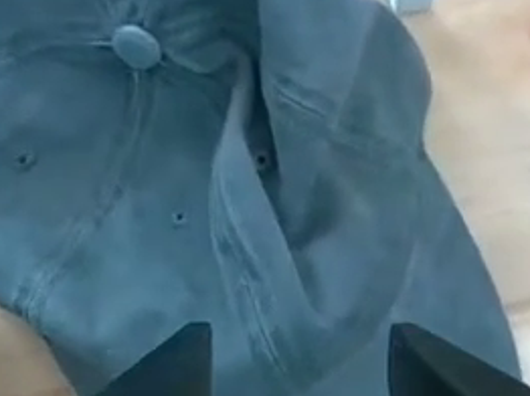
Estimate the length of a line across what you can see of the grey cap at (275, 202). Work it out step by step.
Physical size ≈ 18.8 cm
Edge pixels: (62, 371), (430, 81)
Apparent size = √((430 - 62)² + (371 - 81)²) = 469 px
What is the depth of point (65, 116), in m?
0.236
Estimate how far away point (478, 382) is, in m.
0.081
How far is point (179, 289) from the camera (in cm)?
22.8
